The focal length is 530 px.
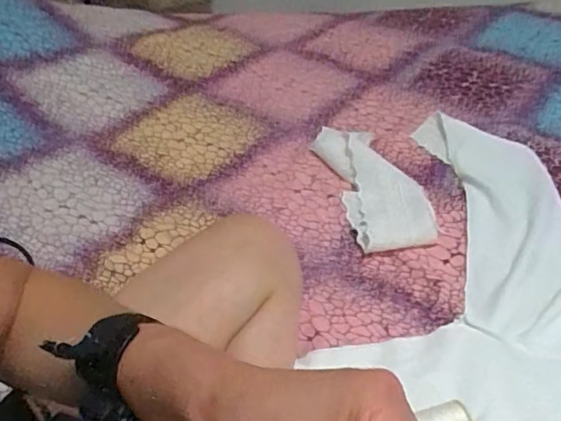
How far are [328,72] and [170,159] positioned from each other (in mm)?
395

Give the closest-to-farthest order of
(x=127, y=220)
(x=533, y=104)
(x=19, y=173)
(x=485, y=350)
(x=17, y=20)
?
1. (x=485, y=350)
2. (x=127, y=220)
3. (x=19, y=173)
4. (x=533, y=104)
5. (x=17, y=20)

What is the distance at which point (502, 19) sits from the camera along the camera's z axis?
1172mm

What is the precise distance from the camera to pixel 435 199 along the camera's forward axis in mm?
751

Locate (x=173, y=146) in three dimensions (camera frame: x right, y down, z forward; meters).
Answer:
(-0.175, -0.104, 0.868)

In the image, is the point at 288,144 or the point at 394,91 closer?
the point at 288,144

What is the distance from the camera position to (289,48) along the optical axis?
3.606 ft

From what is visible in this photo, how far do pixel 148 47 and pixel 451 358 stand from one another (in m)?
0.87

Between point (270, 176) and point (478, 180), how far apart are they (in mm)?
304

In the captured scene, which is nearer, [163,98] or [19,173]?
[19,173]

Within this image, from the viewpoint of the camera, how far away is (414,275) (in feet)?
2.16

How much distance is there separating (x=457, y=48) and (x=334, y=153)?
1.609 feet

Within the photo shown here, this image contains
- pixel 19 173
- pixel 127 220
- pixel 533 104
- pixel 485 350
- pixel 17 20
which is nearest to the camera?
pixel 485 350

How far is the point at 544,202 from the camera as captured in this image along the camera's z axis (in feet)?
2.35

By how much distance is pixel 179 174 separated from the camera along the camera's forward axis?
0.81 meters

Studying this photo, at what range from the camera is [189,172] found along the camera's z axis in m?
0.82

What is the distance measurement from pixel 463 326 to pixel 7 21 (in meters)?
1.03

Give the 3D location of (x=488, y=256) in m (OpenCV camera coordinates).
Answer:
(0.262, 0.058, 0.670)

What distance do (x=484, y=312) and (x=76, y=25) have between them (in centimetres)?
97.8

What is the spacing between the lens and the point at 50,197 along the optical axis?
77.4 cm

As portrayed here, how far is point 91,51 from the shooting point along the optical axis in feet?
3.51

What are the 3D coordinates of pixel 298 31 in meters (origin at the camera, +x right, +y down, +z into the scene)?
(0.041, -0.402, 1.192)

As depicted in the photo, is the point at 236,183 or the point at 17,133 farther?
the point at 17,133
